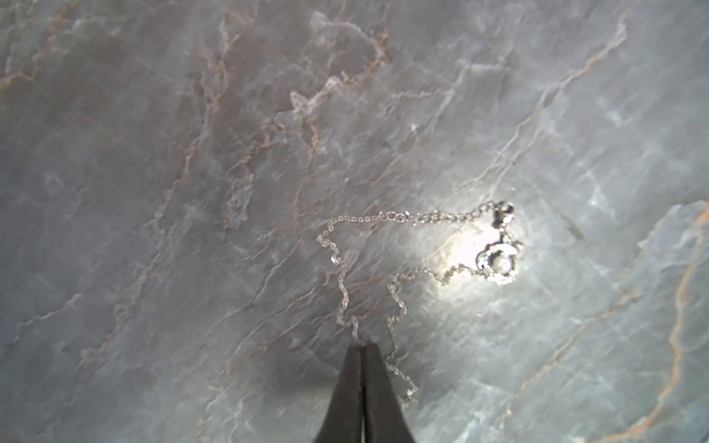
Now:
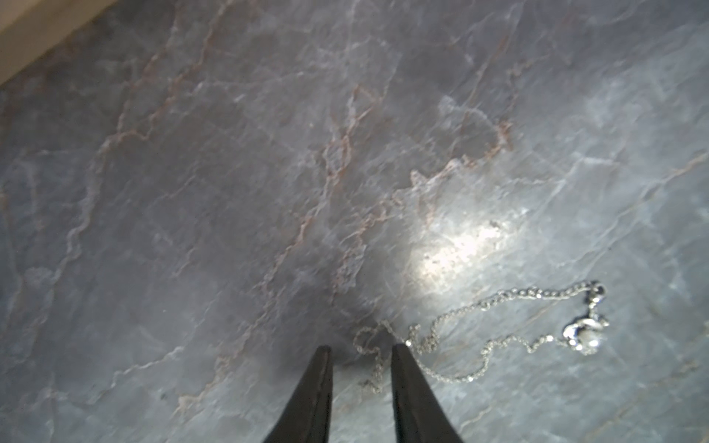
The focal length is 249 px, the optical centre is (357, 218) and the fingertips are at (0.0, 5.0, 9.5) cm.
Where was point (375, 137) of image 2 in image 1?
[250, 60]
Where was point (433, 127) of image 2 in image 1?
[307, 45]
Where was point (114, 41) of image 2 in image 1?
out of view
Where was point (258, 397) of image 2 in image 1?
[160, 347]
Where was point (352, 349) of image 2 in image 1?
[251, 290]
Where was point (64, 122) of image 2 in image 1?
out of view
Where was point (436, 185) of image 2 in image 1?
[318, 105]
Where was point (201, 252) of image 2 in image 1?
[92, 192]
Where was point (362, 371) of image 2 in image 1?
[264, 315]
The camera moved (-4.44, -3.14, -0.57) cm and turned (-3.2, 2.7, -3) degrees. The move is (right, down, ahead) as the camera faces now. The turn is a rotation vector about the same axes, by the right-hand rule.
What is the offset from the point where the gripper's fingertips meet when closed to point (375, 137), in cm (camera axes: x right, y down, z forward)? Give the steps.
In image 1: (250, 60)
Lens distortion: small
Corrected for the turn = (250, 60) rotated by (3.2, -2.7, 3) degrees = (241, 30)
Shift in x = 241 - 375 = -134 px
Pixels from centre = 241 - 357 = -116 px
Depth = (focal length × move right - pixels from centre × move ahead) / shift = (249 × (-4.44) - (-116) × (-0.57)) / (-134) = (-1105.56 - 66.12) / (-134) = -1171.68 / (-134) = 8.7 cm
Right of the camera ≈ 0.6 cm
Down from the camera ≈ -2.7 cm
Offset = (right, down, depth) - fingertips = (0.6, -2.7, 8.7) - (0.0, 5.0, 9.5) = (0.6, -7.7, -0.8) cm
Between the fingers? no
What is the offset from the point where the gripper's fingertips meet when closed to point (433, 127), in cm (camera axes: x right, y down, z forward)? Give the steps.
In image 1: (307, 45)
Lens distortion: small
Corrected for the turn = (307, 45) rotated by (3.2, -2.7, 3) degrees = (302, 19)
Shift in x = 302 - 433 = -131 px
Pixels from centre = 302 - 357 = -55 px
Depth = (focal length × move right - pixels from centre × move ahead) / shift = (249 × (-4.44) - (-55) × (-0.57)) / (-131) = (-1105.56 - 31.35) / (-131) = -1136.91 / (-131) = 8.7 cm
Right of the camera ≈ 2.7 cm
Down from the camera ≈ -3.0 cm
Offset = (right, down, depth) - fingertips = (2.7, -3.0, 8.7) - (0.0, 5.0, 9.5) = (2.7, -8.0, -0.8) cm
Between the fingers? no
